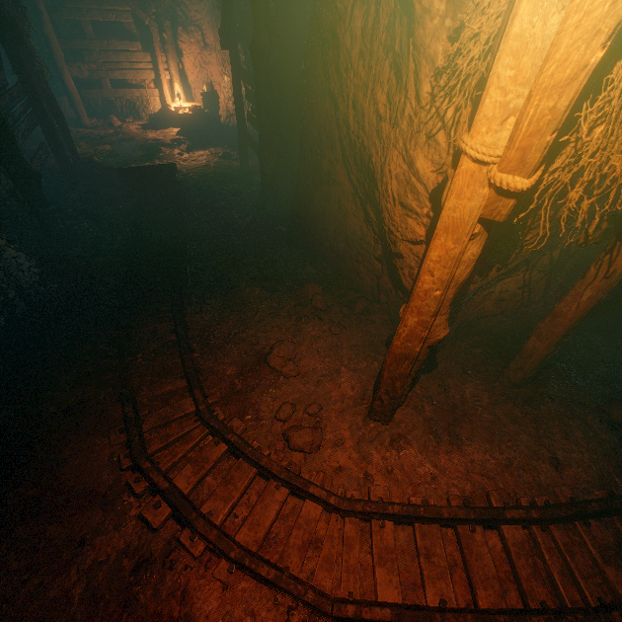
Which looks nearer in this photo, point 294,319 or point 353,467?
point 353,467

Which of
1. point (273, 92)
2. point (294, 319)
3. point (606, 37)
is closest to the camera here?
point (606, 37)

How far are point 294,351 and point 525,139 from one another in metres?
3.35

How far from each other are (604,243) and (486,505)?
3.48m

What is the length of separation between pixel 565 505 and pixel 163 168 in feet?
27.7

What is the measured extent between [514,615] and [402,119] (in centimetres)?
422

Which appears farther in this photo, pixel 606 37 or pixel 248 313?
pixel 248 313

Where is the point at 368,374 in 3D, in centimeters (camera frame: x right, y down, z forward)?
(78, 86, 426)

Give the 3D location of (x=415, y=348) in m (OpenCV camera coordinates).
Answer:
(0.88, 0.31, 2.67)

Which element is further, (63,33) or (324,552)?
(63,33)

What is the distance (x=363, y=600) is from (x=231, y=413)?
2.12 meters

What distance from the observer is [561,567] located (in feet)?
8.93

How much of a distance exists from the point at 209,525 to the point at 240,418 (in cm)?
111

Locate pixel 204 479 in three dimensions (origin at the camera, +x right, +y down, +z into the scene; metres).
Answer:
(-1.09, 1.73, 3.25)

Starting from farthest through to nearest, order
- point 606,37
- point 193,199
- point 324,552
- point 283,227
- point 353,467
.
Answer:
point 193,199 > point 283,227 > point 353,467 > point 324,552 > point 606,37

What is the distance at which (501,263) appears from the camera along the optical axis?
3280mm

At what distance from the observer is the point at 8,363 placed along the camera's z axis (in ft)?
13.3

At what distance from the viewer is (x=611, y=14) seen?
1.00 metres

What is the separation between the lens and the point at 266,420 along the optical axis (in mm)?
3683

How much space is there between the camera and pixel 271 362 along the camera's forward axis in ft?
13.2

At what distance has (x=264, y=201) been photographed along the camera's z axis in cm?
700

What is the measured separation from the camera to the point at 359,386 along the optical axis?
4.08m

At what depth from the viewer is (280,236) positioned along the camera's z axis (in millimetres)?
6302
